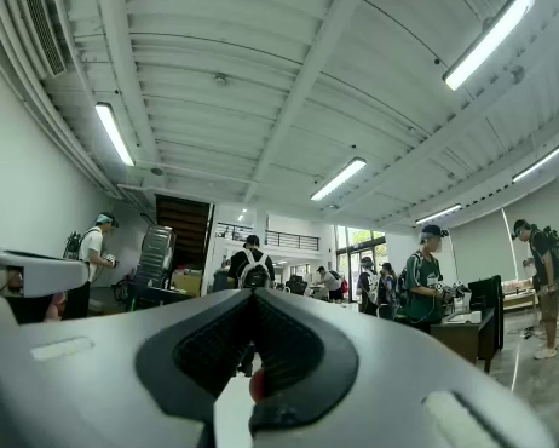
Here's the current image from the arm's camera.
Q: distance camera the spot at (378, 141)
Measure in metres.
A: About 2.038 metres from the camera.
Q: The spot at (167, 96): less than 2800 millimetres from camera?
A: Yes.
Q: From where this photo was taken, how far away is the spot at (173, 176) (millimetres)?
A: It's roughly 2928 millimetres from the lens.
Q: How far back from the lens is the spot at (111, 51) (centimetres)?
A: Maybe 69.5 centimetres.
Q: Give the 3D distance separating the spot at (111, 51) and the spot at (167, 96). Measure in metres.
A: approx 0.724 metres
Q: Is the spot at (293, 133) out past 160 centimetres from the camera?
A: Yes.
